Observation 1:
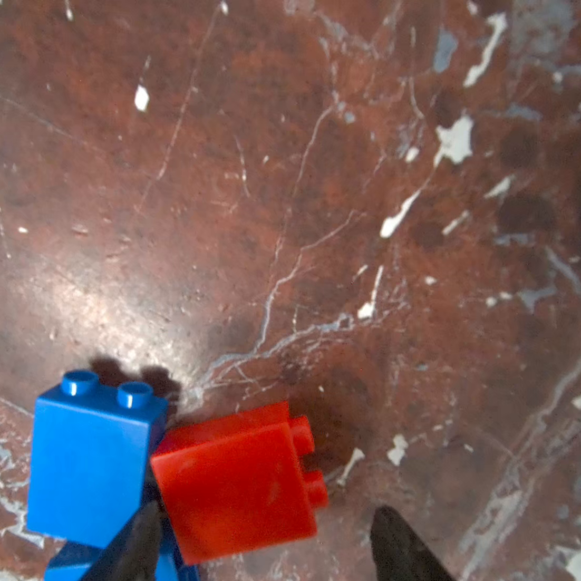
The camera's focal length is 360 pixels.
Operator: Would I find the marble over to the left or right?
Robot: Right.
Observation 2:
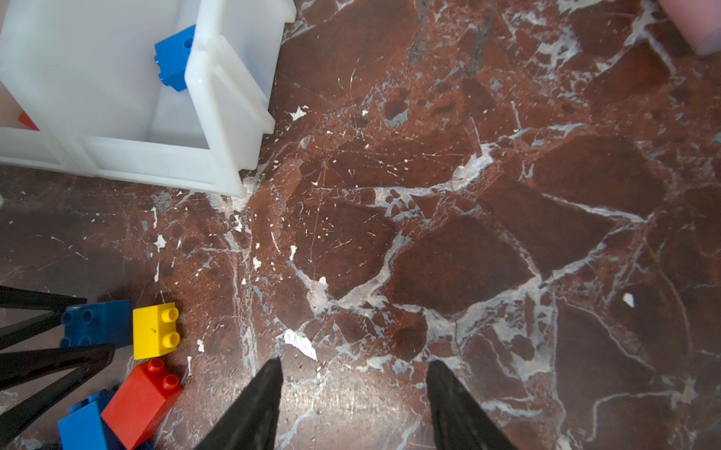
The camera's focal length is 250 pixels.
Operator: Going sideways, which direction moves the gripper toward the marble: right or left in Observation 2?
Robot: Right.
